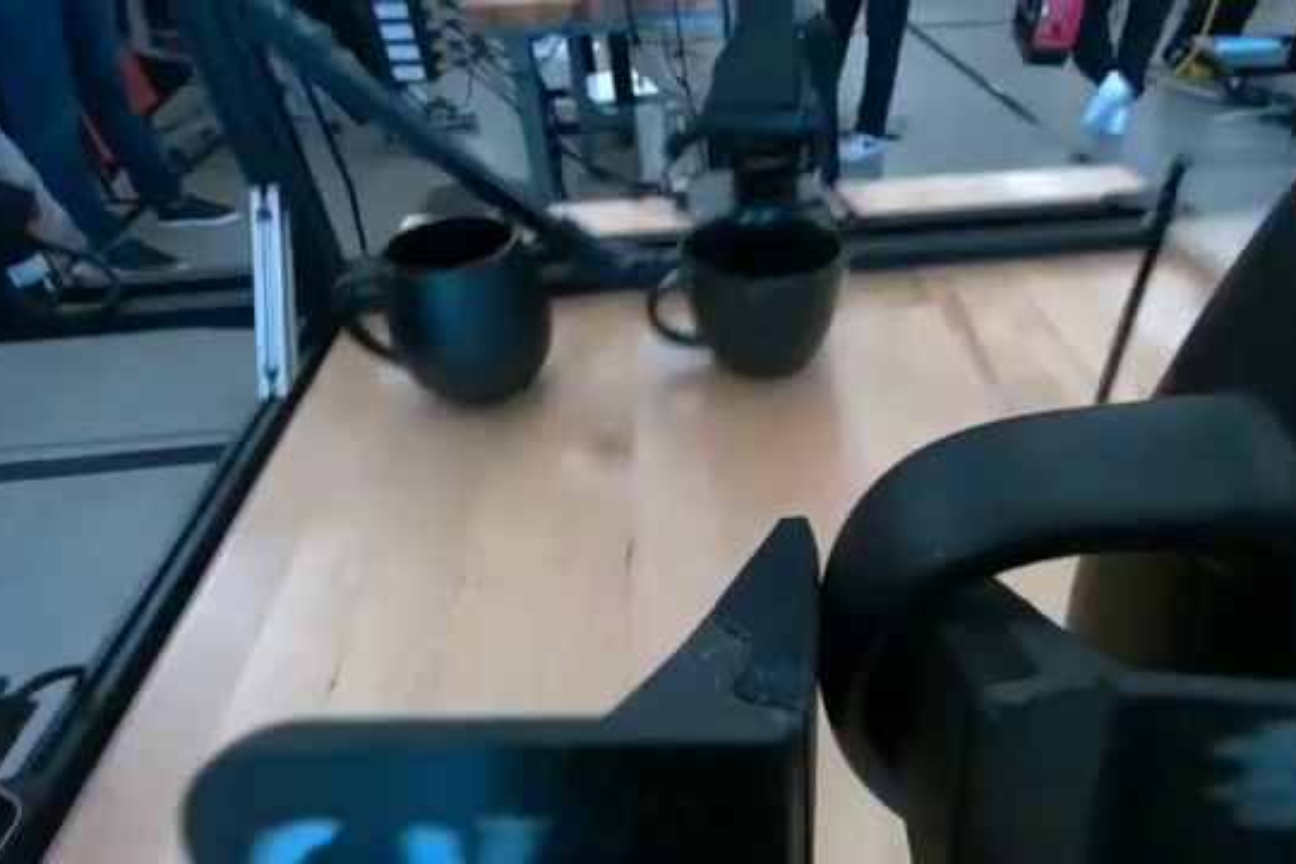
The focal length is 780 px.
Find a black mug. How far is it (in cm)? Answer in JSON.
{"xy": [452, 277], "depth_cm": 46.3}
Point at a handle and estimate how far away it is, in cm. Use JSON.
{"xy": [1155, 476], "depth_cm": 7.6}
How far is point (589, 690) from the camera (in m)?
0.358
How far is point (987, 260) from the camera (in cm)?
67.9
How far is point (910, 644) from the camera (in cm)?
7.6
